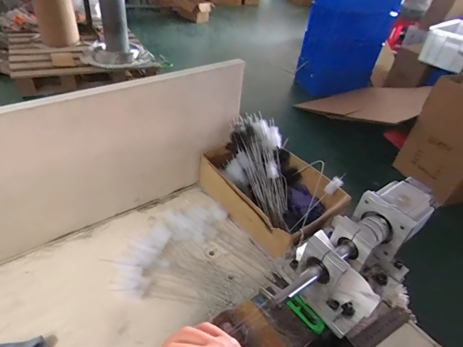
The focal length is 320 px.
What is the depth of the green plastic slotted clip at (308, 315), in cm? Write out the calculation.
Opposite edges: (291, 298), (323, 331)
True size ≈ 7.0 cm
Size in the image = sqrt((323 - 291)^2 + (331 - 298)^2) = 46 px
Distance = focal length * true size / size in the image = 320 * 7.0 / 46 = 48.7 cm
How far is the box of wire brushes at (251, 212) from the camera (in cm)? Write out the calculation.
Opposite edges: (215, 147), (307, 234)
True size ≈ 27.0 cm
Size in the image = sqrt((307 - 215)^2 + (234 - 147)^2) = 127 px
Distance = focal length * true size / size in the image = 320 * 27.0 / 127 = 68.0 cm
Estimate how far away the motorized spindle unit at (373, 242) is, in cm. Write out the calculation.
Opposite edges: (305, 302), (432, 196)
True size ≈ 25.7 cm
Size in the image = sqrt((432 - 305)^2 + (302 - 196)^2) = 165 px
Distance = focal length * true size / size in the image = 320 * 25.7 / 165 = 49.8 cm
